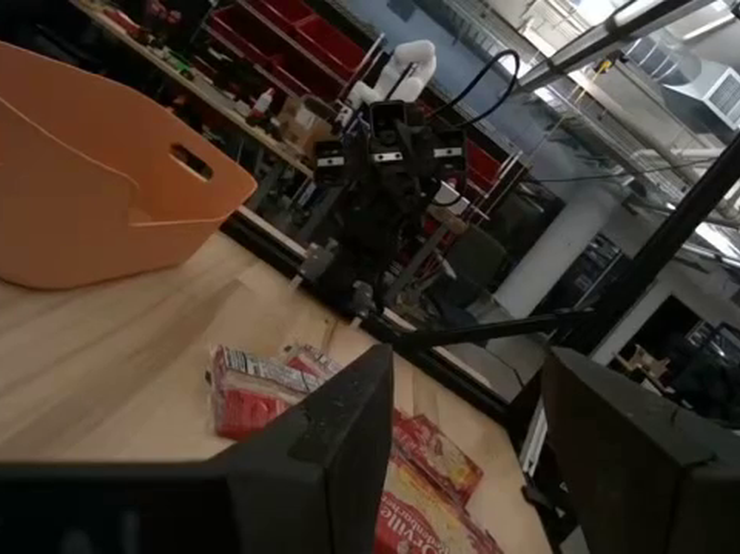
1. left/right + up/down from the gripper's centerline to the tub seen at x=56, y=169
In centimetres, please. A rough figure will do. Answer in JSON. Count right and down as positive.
{"right_cm": -27, "down_cm": -1}
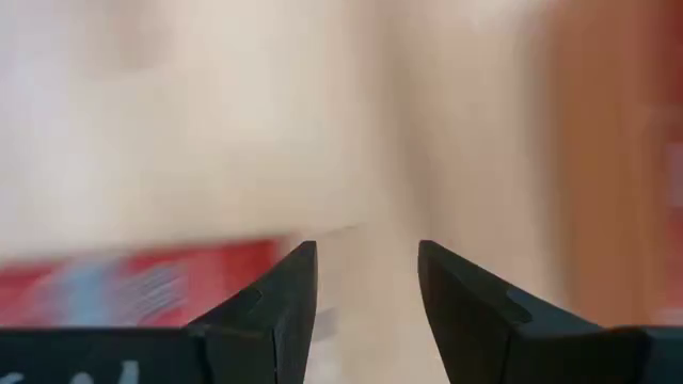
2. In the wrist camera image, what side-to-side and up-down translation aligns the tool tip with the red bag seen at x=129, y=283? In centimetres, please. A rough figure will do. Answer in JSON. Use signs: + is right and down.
{"right_cm": -12, "down_cm": 5}
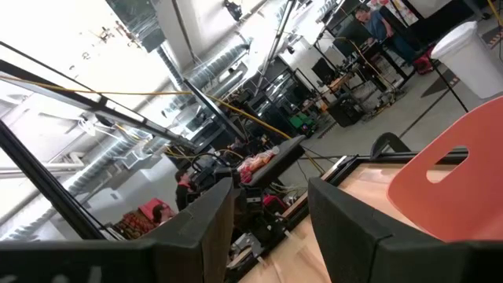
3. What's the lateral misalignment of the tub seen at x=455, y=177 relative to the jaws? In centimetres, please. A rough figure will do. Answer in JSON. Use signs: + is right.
{"right_cm": 24}
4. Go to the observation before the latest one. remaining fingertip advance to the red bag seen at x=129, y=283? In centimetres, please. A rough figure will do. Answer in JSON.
{"answer_cm": 5}
